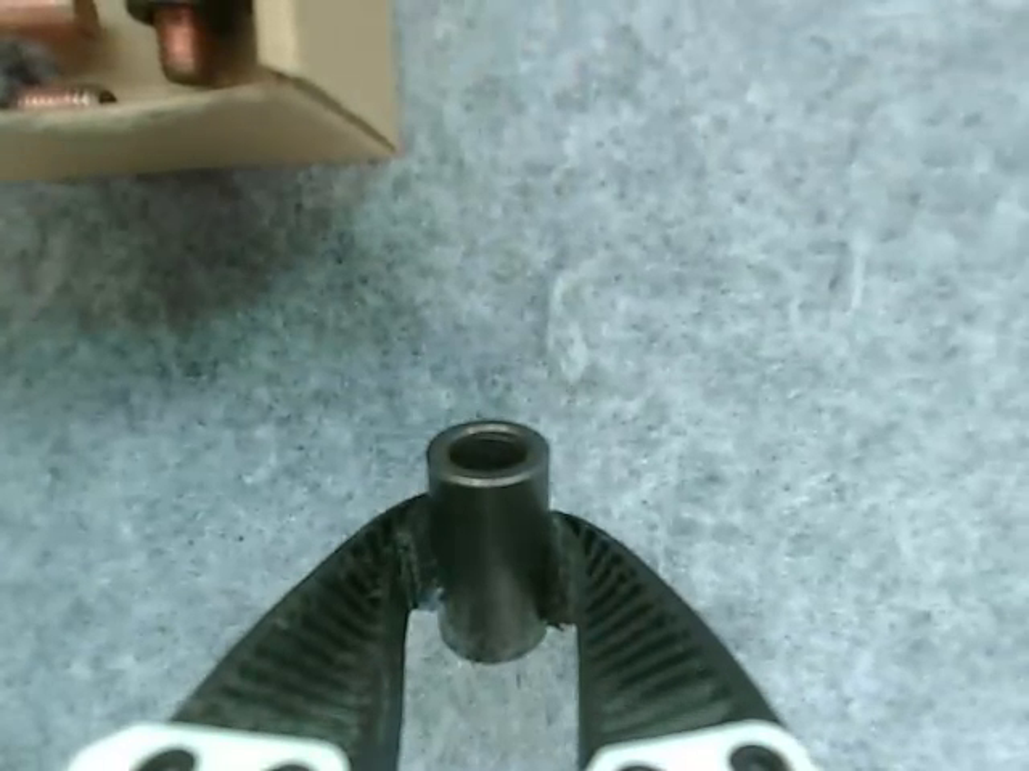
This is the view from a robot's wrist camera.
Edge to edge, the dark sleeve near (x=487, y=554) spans 20 mm.
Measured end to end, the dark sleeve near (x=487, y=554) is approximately 39 mm.
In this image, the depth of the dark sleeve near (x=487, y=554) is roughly 110 mm.
